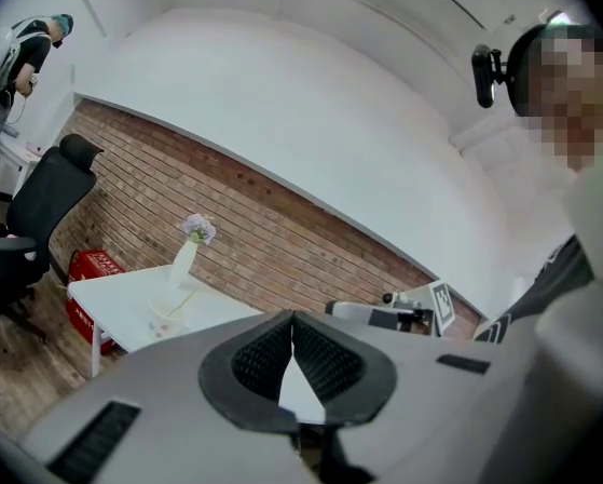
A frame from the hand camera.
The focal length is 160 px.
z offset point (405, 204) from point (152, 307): 659 mm
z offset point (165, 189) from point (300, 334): 651 mm
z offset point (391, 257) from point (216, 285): 265 mm
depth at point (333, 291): 979 mm
